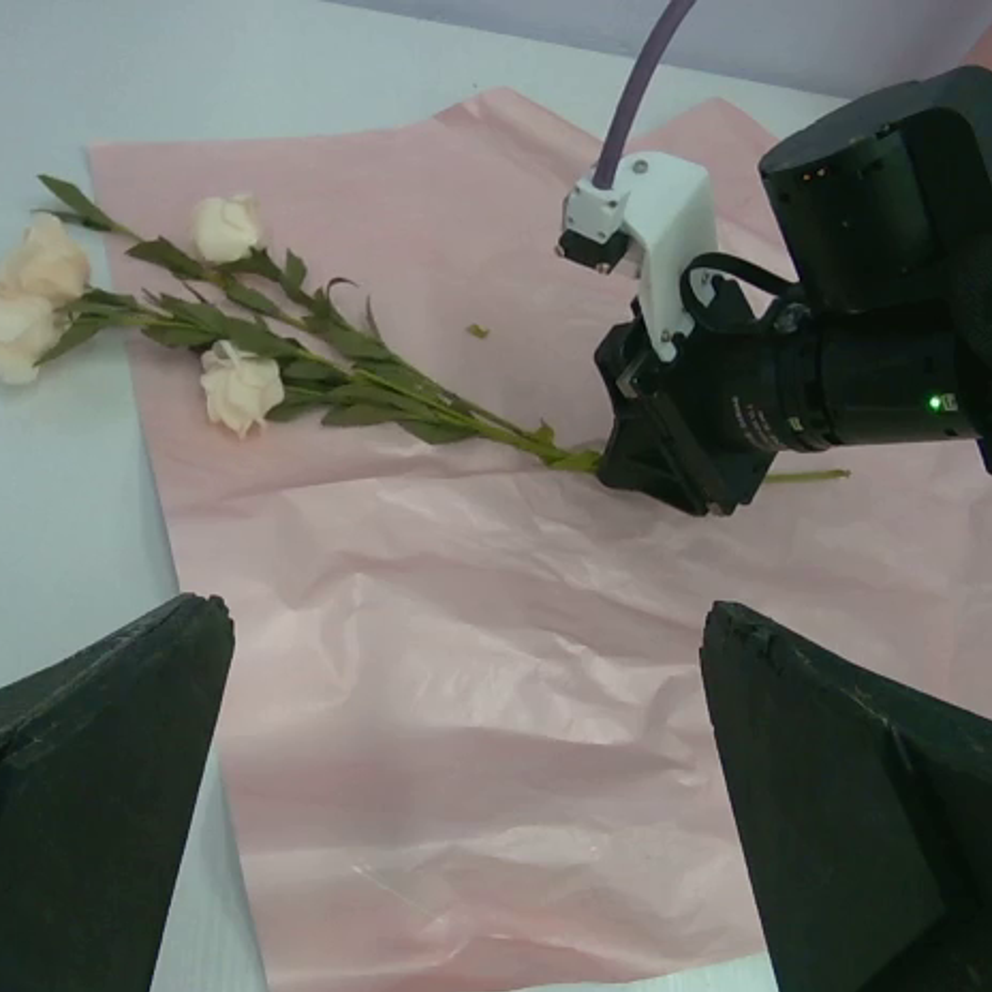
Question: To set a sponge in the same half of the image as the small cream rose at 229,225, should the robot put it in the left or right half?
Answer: left

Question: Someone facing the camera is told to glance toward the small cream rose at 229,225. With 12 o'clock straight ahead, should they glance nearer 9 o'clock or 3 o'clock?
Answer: 3 o'clock

